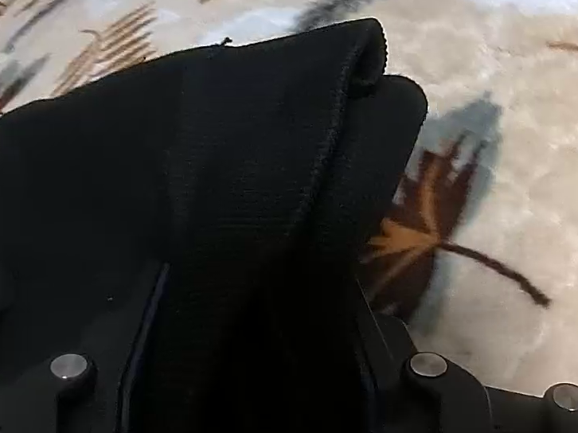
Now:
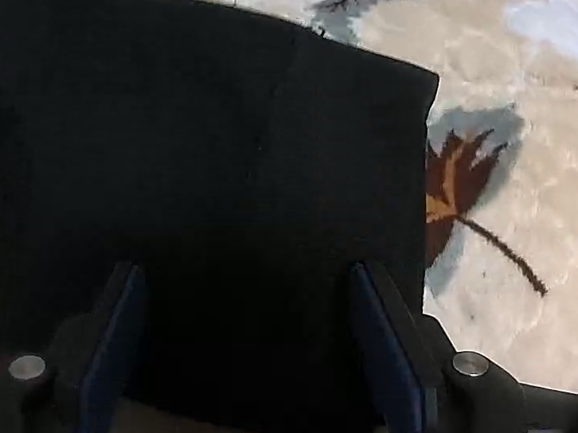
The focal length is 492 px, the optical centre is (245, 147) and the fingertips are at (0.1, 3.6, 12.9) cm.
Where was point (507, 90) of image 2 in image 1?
[478, 78]
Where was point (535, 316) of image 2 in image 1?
[539, 333]
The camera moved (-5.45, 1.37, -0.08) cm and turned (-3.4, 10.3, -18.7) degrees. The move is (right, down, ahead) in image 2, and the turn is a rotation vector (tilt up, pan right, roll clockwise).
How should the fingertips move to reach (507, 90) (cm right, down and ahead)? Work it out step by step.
In image 1: (478, 78)
Lens distortion: too large to triangulate
Depth by eye ≈ 21.1 cm
Right of the camera ≈ 12.6 cm
Down from the camera ≈ -2.8 cm
Offset = (right, down, depth) - fingertips = (12.6, -2.8, 21.1) - (0.1, 3.6, 12.9) = (12.5, -6.4, 8.2) cm
Between the fingers? no
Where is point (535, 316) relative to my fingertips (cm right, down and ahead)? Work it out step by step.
In image 1: (539, 333)
Lens distortion: too large to triangulate
Depth by eye ≈ 14.0 cm
Right of the camera ≈ 10.0 cm
Down from the camera ≈ 5.8 cm
Offset = (right, down, depth) - fingertips = (10.0, 5.8, 14.0) - (0.1, 3.6, 12.9) = (9.9, 2.2, 1.1) cm
Between the fingers? no
